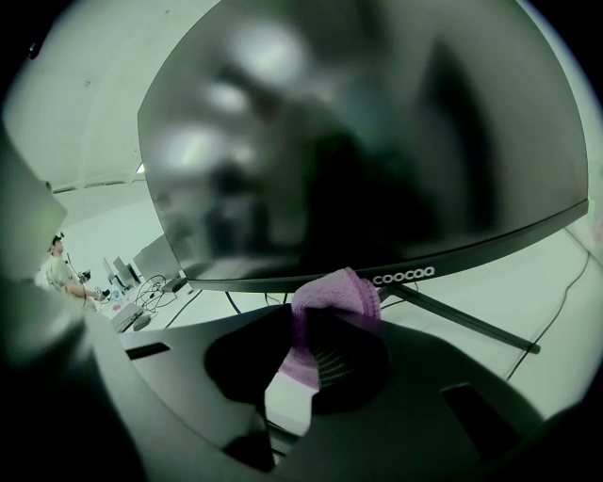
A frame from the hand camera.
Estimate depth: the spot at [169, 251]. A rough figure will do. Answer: about 56 cm
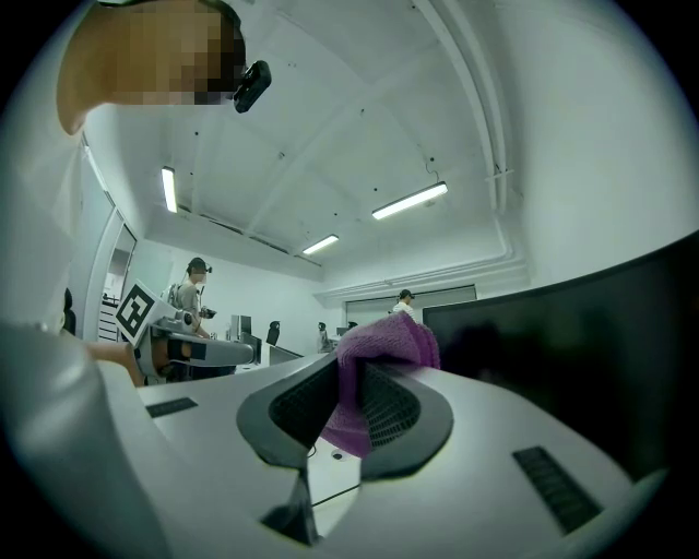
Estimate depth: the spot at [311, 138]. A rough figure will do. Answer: about 189 cm
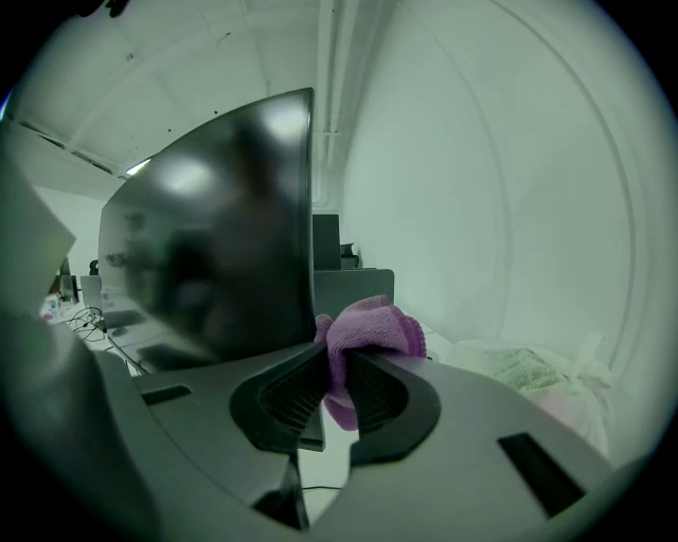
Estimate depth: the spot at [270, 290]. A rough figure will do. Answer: about 10 cm
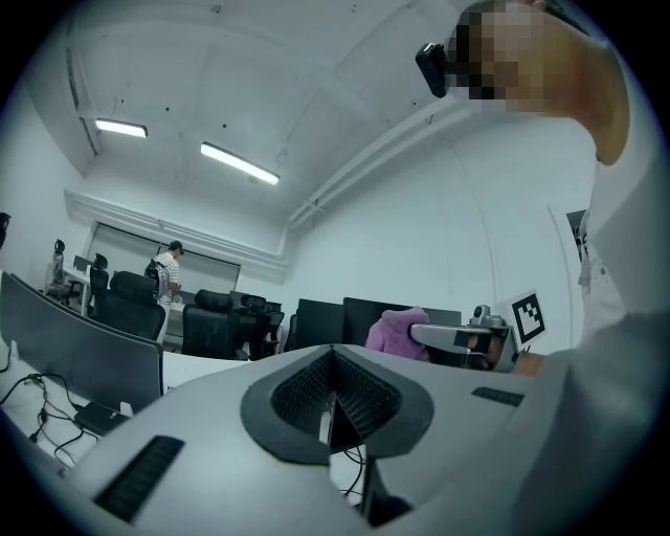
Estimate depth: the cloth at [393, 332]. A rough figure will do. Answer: about 21 cm
